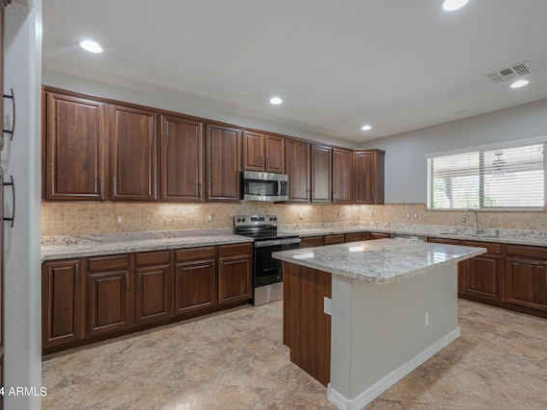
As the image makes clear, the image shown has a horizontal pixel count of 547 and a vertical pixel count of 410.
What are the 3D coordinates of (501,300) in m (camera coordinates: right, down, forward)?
(2.93, 1.22, 3.40)

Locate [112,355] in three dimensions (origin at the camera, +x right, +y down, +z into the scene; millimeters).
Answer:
(-1437, 1358, 2543)

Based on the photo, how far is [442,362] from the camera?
229cm

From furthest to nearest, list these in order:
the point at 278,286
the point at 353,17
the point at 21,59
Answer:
the point at 278,286 > the point at 353,17 > the point at 21,59

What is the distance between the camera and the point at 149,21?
2147mm

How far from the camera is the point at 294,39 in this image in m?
2.32

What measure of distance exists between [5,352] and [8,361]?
0.13 feet

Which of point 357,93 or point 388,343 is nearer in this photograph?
point 388,343

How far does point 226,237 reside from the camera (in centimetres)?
379

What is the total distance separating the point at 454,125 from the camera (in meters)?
4.41

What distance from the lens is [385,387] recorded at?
197 centimetres

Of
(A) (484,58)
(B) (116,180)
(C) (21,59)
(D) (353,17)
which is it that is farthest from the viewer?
(B) (116,180)

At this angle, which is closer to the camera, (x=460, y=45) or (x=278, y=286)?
(x=460, y=45)

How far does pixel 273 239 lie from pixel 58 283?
2.35m

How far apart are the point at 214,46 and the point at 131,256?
2.20 metres

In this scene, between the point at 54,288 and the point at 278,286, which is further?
the point at 278,286

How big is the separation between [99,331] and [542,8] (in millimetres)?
4519

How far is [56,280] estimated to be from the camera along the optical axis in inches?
100

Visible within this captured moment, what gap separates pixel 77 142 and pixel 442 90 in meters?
4.11

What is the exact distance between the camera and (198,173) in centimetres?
359

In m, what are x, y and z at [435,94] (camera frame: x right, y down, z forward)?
(2.04, -1.38, 3.36)

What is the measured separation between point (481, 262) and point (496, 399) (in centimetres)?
223

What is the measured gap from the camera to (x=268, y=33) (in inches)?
88.6
